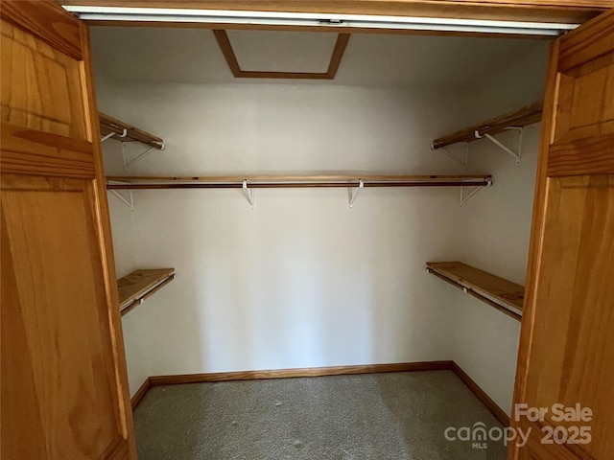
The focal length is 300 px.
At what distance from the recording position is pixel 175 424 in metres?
2.05

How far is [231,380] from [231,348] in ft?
0.91

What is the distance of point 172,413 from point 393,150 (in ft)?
8.32

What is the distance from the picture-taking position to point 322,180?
2135 millimetres

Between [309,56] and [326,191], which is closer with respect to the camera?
[309,56]

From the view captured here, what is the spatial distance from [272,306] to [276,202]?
839 mm

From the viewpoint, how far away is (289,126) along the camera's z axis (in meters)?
2.26

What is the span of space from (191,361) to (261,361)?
566 mm

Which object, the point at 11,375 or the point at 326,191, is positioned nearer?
the point at 11,375

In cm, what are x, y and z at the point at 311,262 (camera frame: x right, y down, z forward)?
(3, 26, 241)

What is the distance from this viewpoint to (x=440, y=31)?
85 cm

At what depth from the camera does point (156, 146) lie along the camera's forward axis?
212cm

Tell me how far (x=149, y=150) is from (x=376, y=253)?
189 centimetres

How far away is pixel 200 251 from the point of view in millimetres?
2324

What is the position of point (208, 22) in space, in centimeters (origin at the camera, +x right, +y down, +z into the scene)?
(-26, -56, 81)

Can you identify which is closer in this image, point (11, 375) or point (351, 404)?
point (11, 375)

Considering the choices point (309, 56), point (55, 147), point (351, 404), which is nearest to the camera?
point (55, 147)

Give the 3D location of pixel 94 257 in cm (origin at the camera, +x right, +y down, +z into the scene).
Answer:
(-58, 8, 83)

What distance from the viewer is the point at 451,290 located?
2518mm

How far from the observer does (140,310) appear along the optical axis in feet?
7.60

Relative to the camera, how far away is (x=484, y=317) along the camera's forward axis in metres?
2.21

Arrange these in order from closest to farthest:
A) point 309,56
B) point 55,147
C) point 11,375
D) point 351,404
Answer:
point 11,375
point 55,147
point 309,56
point 351,404

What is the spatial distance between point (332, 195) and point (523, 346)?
5.19 ft
